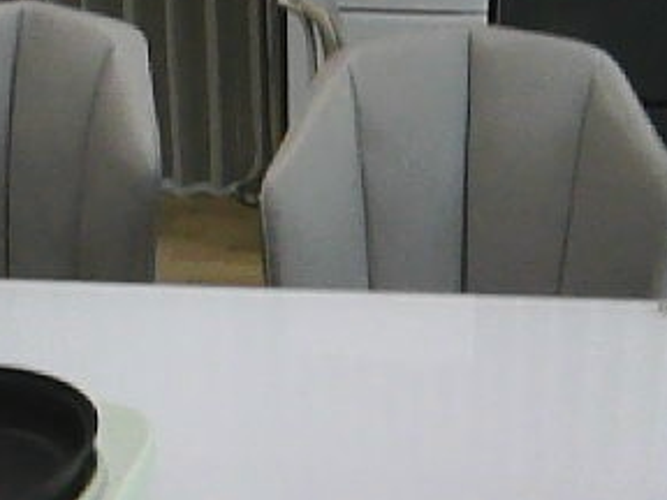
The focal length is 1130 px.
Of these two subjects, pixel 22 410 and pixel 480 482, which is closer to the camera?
pixel 22 410

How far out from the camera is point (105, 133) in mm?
1222

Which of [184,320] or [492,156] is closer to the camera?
[184,320]

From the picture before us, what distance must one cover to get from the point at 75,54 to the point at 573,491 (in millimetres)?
817

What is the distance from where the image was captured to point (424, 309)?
94.2 centimetres

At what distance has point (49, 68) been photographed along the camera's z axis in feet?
4.123

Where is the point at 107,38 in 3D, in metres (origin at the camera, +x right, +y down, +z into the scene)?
(-0.244, -0.228, 1.251)

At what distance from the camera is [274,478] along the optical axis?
647 millimetres

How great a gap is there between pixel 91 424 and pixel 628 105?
849 millimetres

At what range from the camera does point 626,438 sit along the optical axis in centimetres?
70.3

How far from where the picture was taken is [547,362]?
0.830 m

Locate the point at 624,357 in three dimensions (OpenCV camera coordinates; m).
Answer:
(0.217, 0.080, 0.838)

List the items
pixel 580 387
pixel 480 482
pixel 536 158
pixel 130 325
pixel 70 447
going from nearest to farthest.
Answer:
pixel 70 447, pixel 480 482, pixel 580 387, pixel 130 325, pixel 536 158

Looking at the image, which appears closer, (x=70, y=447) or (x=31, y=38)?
(x=70, y=447)

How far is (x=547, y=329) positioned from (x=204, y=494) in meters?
0.371

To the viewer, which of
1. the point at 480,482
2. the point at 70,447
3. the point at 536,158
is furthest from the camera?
the point at 536,158

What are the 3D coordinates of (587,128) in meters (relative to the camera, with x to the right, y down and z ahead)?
(0.273, -0.130, 1.225)

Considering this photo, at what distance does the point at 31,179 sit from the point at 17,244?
75mm

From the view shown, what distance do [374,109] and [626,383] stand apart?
0.546m

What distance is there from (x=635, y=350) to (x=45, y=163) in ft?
2.297

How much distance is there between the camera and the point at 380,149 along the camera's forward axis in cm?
125.4

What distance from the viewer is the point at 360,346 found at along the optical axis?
0.853m

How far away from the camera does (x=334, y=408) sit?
73.9 cm
